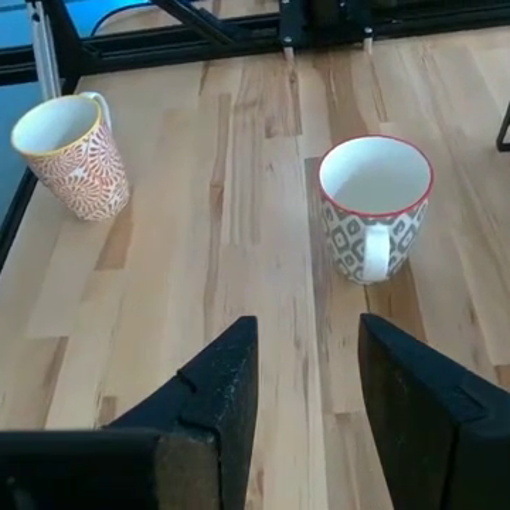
Input: Looking at the picture, would you say the grey-patterned white mug located at column 376, row 174 is left or right of the orange-patterned mug located at column 54, row 119? Format: JSON
Output: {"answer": "right"}
Input: Is the orange-patterned mug located at column 54, row 119 more than 6 inches wide? Format: JSON
Output: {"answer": false}
Input: Is the grey-patterned white mug located at column 376, row 174 less than 6.7 inches in width? Format: JSON
Output: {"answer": true}
